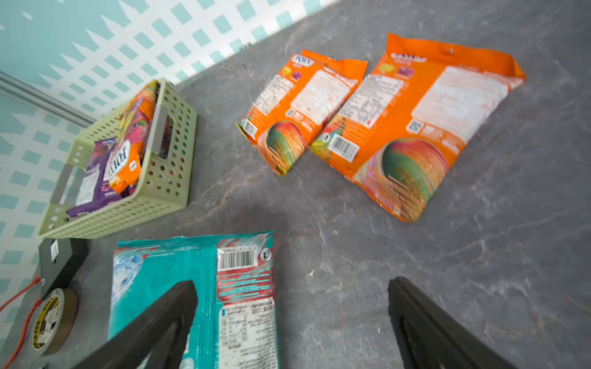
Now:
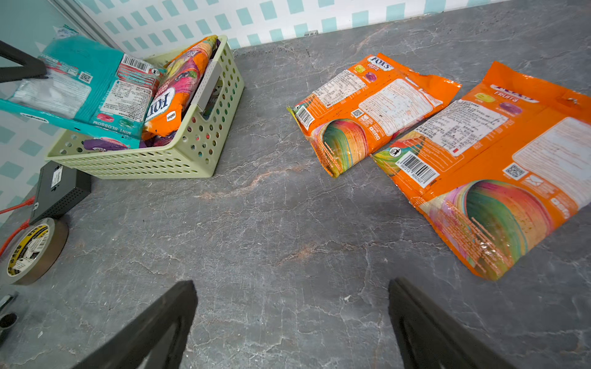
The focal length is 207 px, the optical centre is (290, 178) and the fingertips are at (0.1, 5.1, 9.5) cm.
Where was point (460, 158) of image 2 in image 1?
[373, 128]
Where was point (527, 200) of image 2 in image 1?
[425, 148]
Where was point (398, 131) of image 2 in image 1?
[326, 118]
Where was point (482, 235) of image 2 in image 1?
[398, 188]
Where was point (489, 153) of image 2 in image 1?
[394, 116]
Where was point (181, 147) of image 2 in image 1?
[147, 191]
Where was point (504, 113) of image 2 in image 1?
[400, 78]
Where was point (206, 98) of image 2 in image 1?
[159, 141]
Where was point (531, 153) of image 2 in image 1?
[424, 107]
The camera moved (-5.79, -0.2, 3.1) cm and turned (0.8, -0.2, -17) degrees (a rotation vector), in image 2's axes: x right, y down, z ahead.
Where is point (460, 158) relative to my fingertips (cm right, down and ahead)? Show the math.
Same point in image 1: (373, 128)
Lens distortion: small
With the camera's turn undone = (373, 128) rotated by (-0.8, 0.2, 17) degrees = (384, 157)
Parallax in x = 384 - 460 = -76 px
Pixels from centre = 384 - 290 = 94 px
Depth = (focal length * move right - pixels from centre * move ahead) / parallax = (207 * (-5.79) - 94 * 3.1) / (-76) = (-1198.53 - 291.4) / (-76) = -1489.93 / (-76) = 19.6 cm
Right of the camera = (x - centre x) * depth / focal length = (460 - 290) * 19.6 / 207 = 16.1 cm
Down from the camera = (y - centre y) * depth / focal length = (158 - 178) * 19.6 / 207 = -1.9 cm
Offset = (right, down, depth) - fingertips = (16.1, -1.9, 19.6) - (0.1, 5.1, 9.5) = (16.0, -7.0, 10.1) cm
If I closed now, would that point be between the fingertips? no
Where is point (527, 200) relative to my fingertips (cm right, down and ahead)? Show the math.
Same point in image 1: (425, 148)
Lens distortion: small
With the camera's turn undone = (425, 148) rotated by (-0.8, 0.2, 17) degrees = (428, 192)
Parallax in x = 428 - 527 = -99 px
Pixels from centre = 428 - 290 = 138 px
Depth = (focal length * move right - pixels from centre * move ahead) / parallax = (207 * (-5.79) - 138 * 3.1) / (-99) = (-1198.53 - 427.8) / (-99) = -1626.33 / (-99) = 16.4 cm
Right of the camera = (x - centre x) * depth / focal length = (527 - 290) * 16.4 / 207 = 18.8 cm
Down from the camera = (y - centre y) * depth / focal length = (200 - 178) * 16.4 / 207 = 1.7 cm
Offset = (right, down, depth) - fingertips = (18.8, 1.7, 16.4) - (0.1, 5.1, 9.5) = (18.7, -3.4, 6.9) cm
If I closed now, would that point be between the fingertips? no
